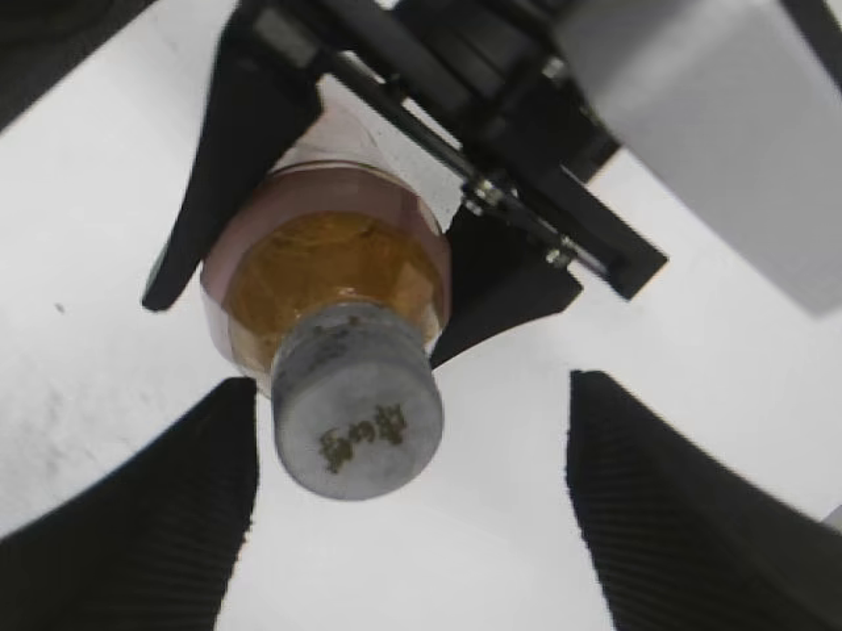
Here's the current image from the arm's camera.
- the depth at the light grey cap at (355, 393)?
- 10.7 centimeters
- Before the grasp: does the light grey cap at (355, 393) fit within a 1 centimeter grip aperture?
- no
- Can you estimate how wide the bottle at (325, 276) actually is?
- 5.8 centimeters
